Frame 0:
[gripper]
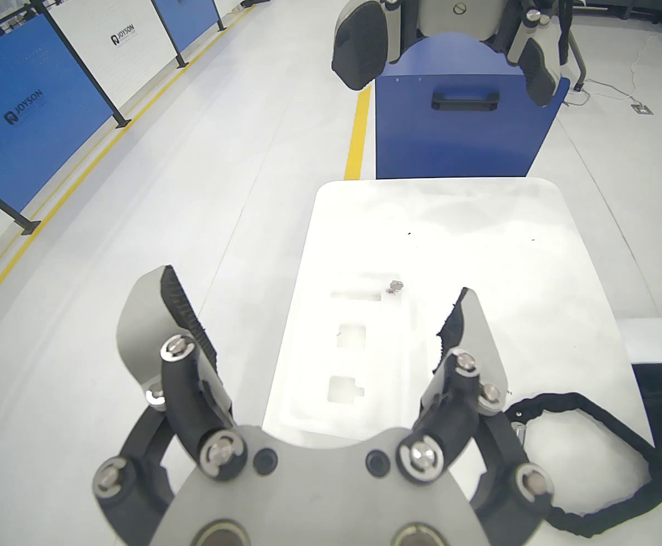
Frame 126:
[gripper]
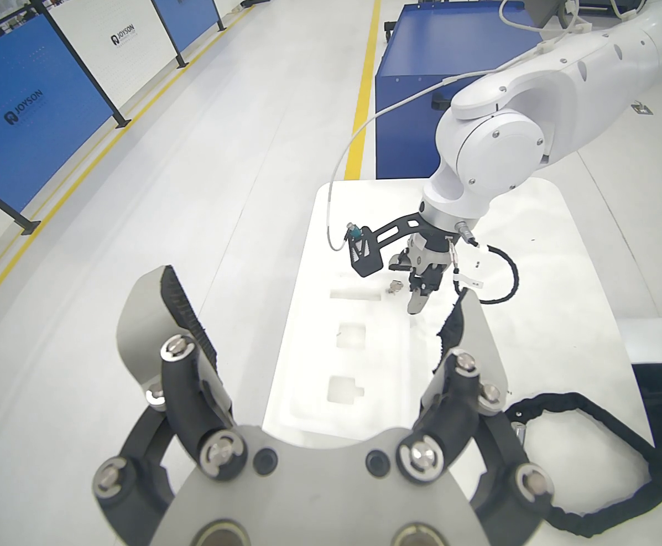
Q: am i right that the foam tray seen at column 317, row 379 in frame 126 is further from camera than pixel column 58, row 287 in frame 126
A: nope
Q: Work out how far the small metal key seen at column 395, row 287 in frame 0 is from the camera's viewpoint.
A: 49.7 cm
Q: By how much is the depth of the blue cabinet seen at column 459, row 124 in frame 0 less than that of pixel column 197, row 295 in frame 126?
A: 70.1 cm
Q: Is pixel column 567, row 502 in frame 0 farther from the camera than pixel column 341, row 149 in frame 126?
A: nope
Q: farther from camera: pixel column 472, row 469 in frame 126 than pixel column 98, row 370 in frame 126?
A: nope
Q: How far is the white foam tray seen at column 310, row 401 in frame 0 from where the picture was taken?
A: 41.2 cm
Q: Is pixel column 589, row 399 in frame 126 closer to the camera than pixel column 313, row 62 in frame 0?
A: yep
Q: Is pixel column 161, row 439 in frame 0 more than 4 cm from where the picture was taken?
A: yep
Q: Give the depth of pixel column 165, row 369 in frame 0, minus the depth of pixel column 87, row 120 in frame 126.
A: -228.3 cm
